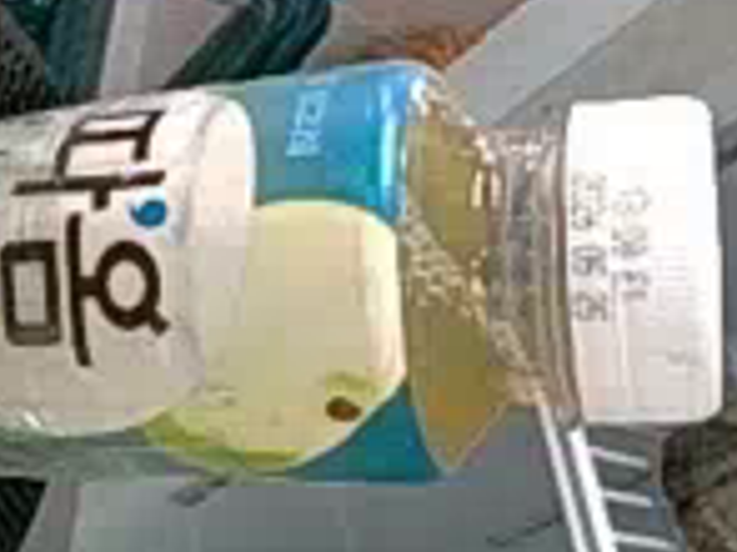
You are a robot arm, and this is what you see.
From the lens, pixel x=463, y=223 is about 13 cm away.
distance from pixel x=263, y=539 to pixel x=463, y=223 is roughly 62 cm
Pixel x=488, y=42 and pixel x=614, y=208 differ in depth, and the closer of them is pixel x=614, y=208.
